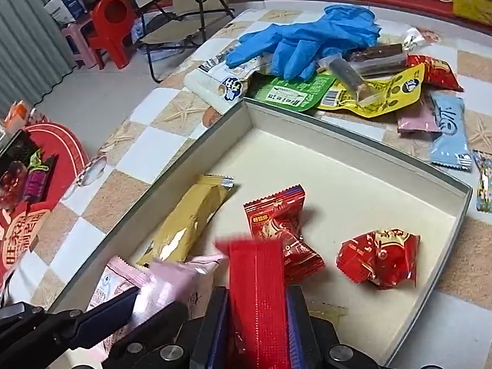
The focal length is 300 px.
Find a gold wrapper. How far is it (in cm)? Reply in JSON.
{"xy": [188, 225], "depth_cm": 21.5}
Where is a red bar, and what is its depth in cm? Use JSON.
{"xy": [256, 313], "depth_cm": 10.8}
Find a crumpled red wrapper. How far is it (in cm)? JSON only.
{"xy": [380, 257], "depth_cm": 16.4}
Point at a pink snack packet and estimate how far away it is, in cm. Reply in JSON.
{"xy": [176, 279], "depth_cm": 16.1}
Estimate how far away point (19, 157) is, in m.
0.592
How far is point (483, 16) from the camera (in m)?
0.683
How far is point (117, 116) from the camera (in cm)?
146.7
